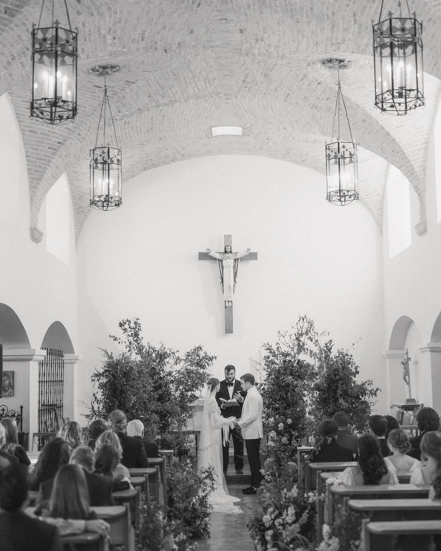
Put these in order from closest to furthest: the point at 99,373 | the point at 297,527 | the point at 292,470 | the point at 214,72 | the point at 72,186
1. the point at 297,527
2. the point at 292,470
3. the point at 99,373
4. the point at 214,72
5. the point at 72,186

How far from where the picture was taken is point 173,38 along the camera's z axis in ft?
31.2

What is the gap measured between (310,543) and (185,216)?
10.4 metres

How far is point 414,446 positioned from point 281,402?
2791 mm

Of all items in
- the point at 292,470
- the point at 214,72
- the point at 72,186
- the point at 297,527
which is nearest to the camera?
the point at 297,527

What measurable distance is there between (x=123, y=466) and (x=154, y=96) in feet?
24.5

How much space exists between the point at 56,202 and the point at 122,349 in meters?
3.36

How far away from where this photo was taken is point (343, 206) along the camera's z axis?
15180mm

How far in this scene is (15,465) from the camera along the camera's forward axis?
3.29 metres

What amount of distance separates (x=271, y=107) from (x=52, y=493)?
9.92 metres

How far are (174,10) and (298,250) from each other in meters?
7.28

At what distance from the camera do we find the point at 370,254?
50.3 feet

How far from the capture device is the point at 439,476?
14.5ft

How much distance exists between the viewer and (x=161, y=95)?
458 inches

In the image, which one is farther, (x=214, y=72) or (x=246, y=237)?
(x=246, y=237)

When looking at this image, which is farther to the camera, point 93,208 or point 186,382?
point 93,208

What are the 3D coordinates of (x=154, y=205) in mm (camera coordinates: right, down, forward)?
(-1400, -1496, 15406)

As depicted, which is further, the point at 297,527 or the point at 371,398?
the point at 371,398

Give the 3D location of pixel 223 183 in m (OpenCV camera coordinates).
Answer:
(0.06, -1.97, 15.47)

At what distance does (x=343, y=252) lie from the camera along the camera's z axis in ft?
50.3

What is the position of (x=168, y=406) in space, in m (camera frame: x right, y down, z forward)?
(-0.67, 1.70, 9.35)

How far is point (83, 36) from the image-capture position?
889 cm

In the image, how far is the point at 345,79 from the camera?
1100 cm
